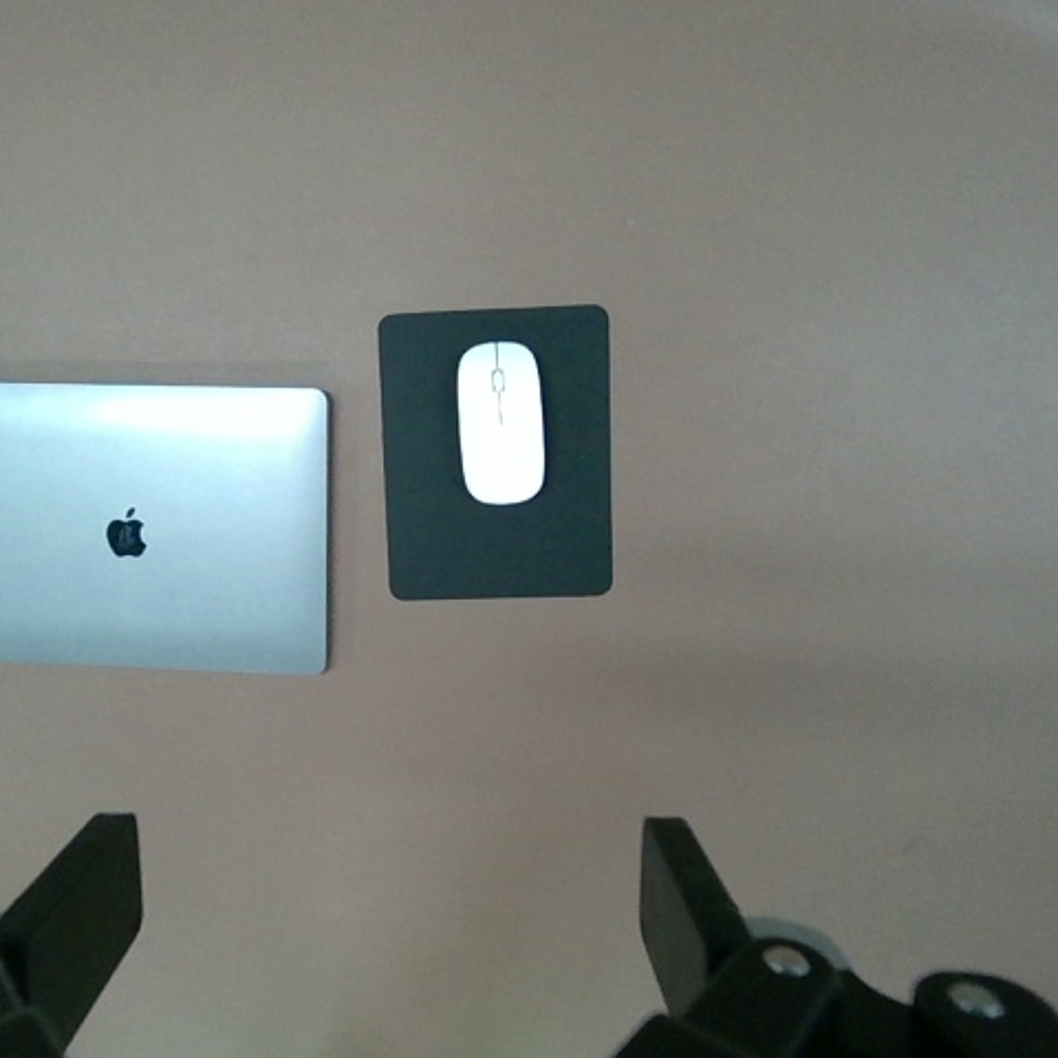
What is the longest measurement of the white mouse at pixel (497, 375), in inches? Format: JSON
Answer:
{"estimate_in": 4.4}
Give me the depth of the white mouse at pixel (497, 375). Use inches. Format: JSON
Answer:
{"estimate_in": 23.4}
From this photo, how wide is the white mouse at pixel (497, 375), in inches? Format: JSON
Answer:
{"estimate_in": 2.3}
